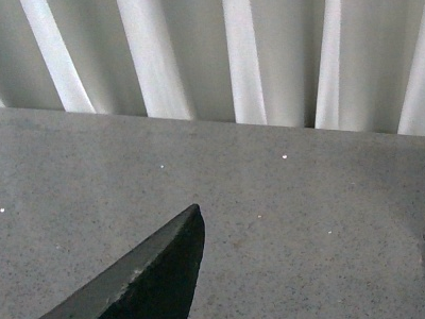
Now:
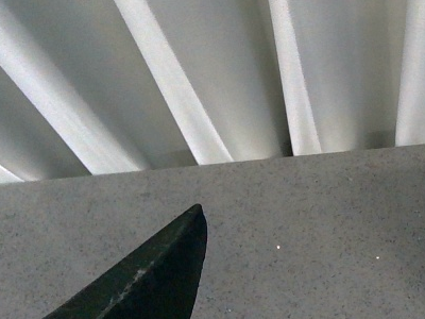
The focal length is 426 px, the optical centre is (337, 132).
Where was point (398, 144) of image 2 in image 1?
[400, 131]
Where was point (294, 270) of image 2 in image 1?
[307, 195]
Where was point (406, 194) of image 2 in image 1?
[401, 162]
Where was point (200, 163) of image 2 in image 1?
[238, 119]
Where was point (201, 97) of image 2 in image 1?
[259, 58]
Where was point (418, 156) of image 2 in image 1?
[414, 142]
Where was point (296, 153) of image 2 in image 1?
[318, 122]
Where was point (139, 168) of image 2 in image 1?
[190, 116]
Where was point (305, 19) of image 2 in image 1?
[349, 8]
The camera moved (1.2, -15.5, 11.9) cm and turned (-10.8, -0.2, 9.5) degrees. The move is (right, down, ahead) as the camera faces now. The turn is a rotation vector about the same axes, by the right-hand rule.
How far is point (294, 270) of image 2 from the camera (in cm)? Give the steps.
In image 1: (307, 195)
Lens distortion: small
With the camera's turn undone = (307, 195) rotated by (10.8, 0.2, -9.5) degrees = (313, 119)
Parallax in y = 119 - 270 = -151 px
Pixels from centre = 119 - 132 = -13 px
Depth = (focal length × move down - pixels from centre × move ahead) / parallax = (426 × (-15.5) - (-13) × 11.9) / (-151) = (-6603 - (-154.7)) / (-151) = -6448.3 / (-151) = 42.7 cm
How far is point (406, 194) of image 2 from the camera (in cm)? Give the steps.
In image 1: (401, 162)
Lens distortion: small
With the camera's turn undone = (401, 162) rotated by (10.8, 0.2, -9.5) degrees = (400, 71)
Parallax in y = 71 - 194 = -123 px
Pixels from centre = 71 - 132 = -61 px
Depth = (focal length × move down - pixels from centre × move ahead) / parallax = (426 × (-15.5) - (-61) × 11.9) / (-123) = (-6603 - (-725.9)) / (-123) = -5877.1 / (-123) = 47.8 cm
